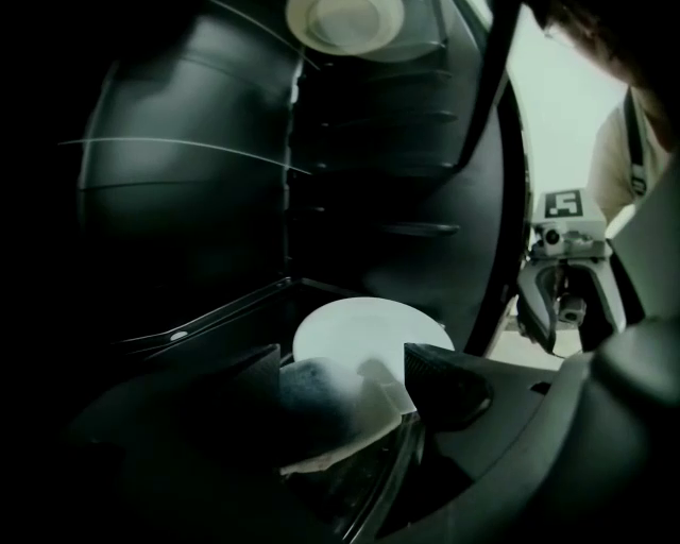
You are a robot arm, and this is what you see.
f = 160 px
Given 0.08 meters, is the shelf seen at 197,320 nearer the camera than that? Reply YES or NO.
NO
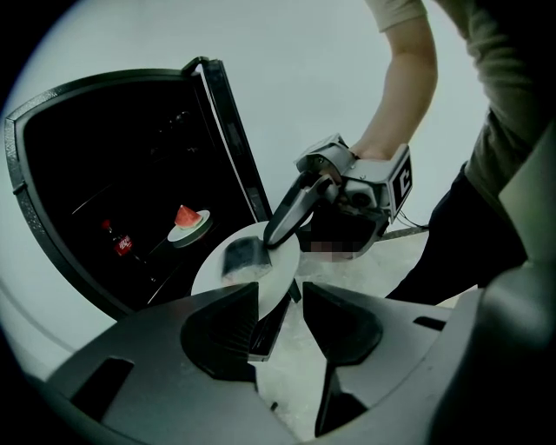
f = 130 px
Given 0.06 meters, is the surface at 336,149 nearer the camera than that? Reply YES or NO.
NO
